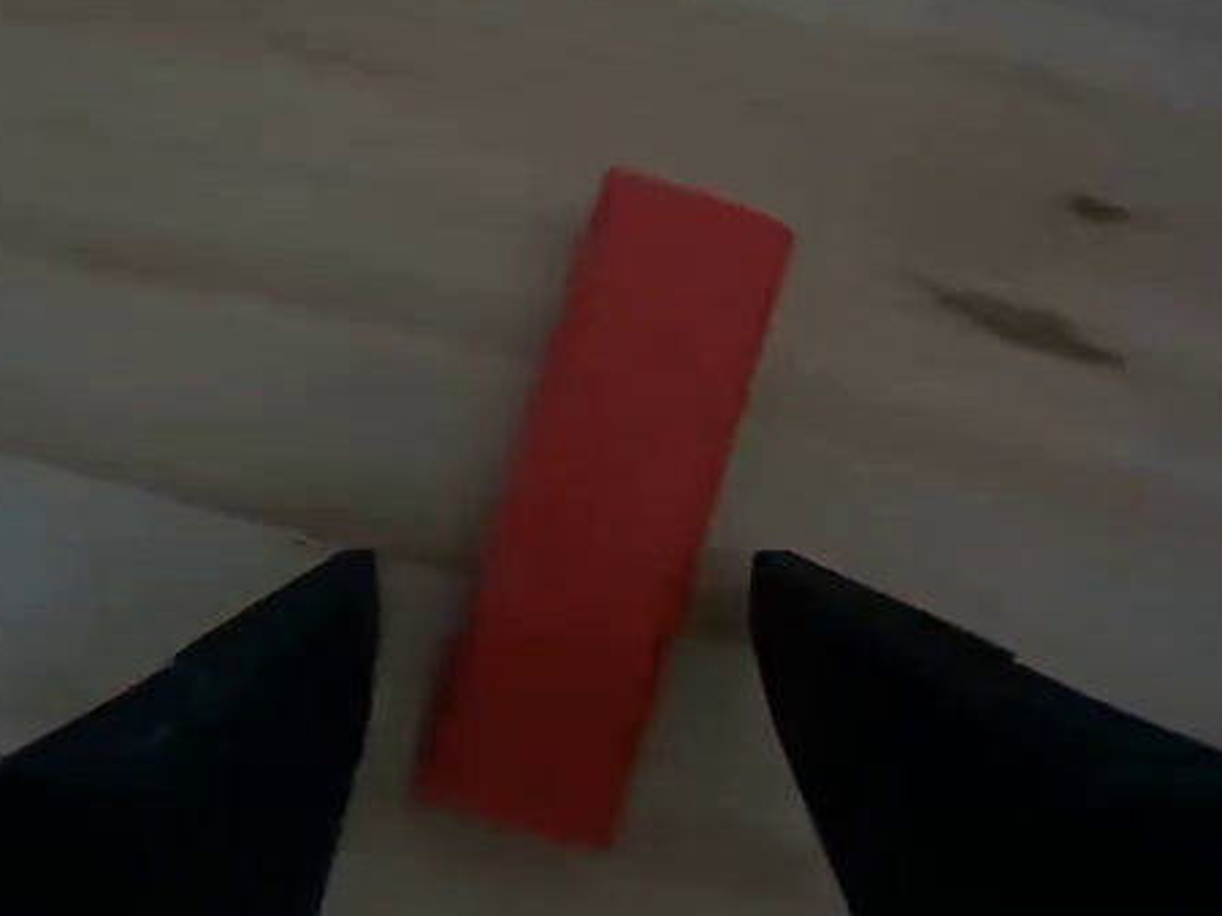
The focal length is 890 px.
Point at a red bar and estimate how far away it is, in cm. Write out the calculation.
Location: (613, 505)
Opposite edges: (506, 825), (703, 194)
Size in pixels = sqrt((703 - 506)^2 + (825 - 194)^2) = 661 px
Physical size: about 7.7 cm
Distance = focal length * physical size / size in pixels = 890 * 7.7 / 661 = 10.4 cm
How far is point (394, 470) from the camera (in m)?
0.114
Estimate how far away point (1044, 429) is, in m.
0.117
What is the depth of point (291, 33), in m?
0.120
